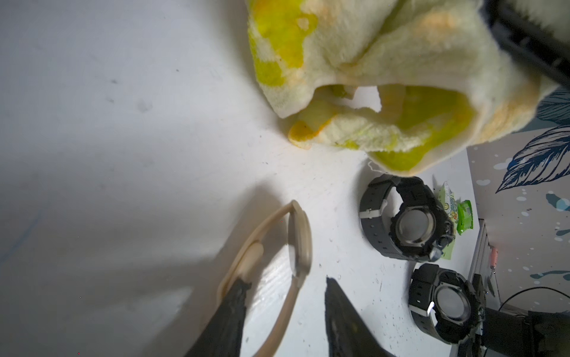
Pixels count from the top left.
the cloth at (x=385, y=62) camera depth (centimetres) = 8
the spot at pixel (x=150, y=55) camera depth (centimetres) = 9
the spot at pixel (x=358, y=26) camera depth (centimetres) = 8
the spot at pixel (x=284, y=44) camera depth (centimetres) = 9
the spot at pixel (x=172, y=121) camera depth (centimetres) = 9
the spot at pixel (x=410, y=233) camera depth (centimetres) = 17
